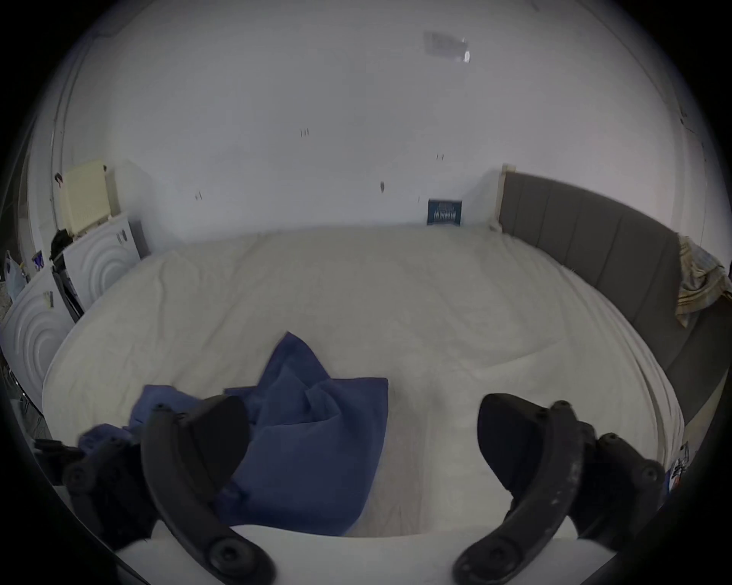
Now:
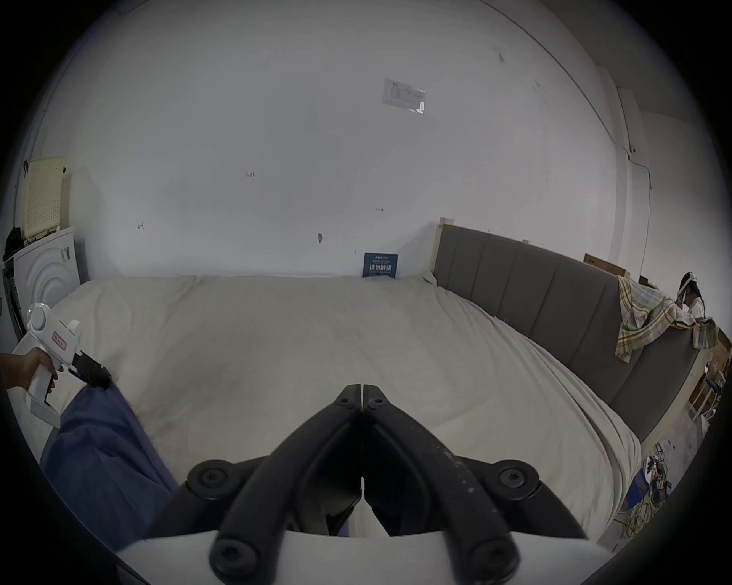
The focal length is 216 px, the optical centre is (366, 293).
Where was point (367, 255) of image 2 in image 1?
[431, 202]
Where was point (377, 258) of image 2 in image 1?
[441, 205]
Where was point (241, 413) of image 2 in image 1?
[315, 345]
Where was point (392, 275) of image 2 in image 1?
[457, 223]
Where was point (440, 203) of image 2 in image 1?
[501, 149]
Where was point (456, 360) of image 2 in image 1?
[525, 302]
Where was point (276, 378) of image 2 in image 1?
[350, 312]
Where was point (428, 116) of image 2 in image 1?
[473, 64]
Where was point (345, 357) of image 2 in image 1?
[417, 293]
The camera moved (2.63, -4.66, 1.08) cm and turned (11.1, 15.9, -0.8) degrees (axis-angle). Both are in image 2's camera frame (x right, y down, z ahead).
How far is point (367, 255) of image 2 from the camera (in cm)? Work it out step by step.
Same point in image 1: (431, 202)
Lens distortion: too large to triangulate
Depth ≈ 105.4 cm
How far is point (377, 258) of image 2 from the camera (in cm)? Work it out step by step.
Same point in image 1: (441, 205)
Lens distortion: too large to triangulate
Depth ≈ 107.2 cm
